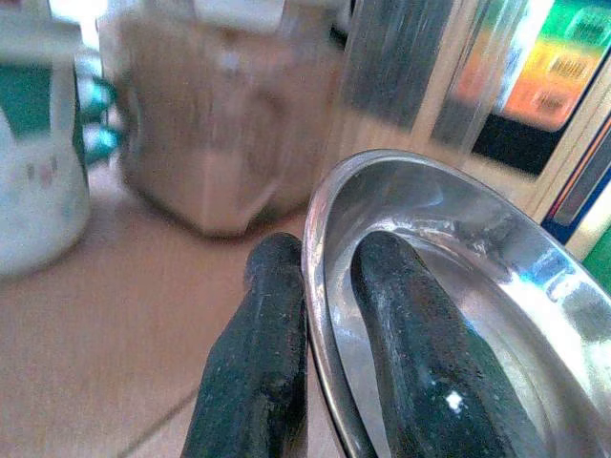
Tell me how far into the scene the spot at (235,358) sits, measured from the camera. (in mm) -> About 60 millimetres.
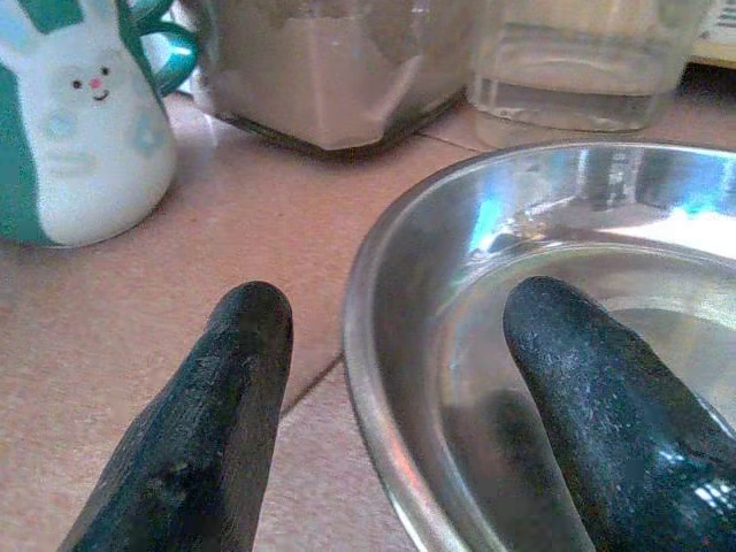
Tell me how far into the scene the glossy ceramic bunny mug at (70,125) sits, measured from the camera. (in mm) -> About 144 millimetres.
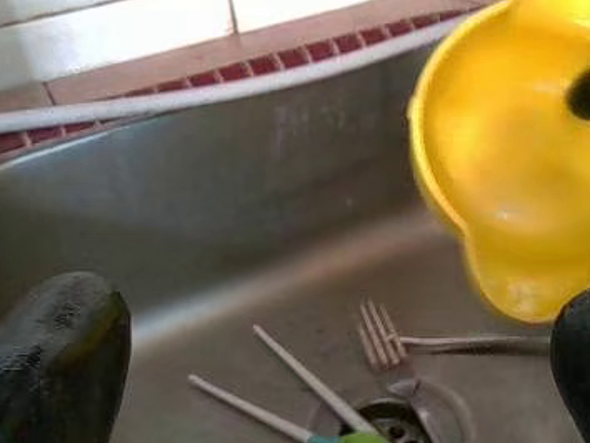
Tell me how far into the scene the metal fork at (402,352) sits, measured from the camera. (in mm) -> About 407 millimetres.
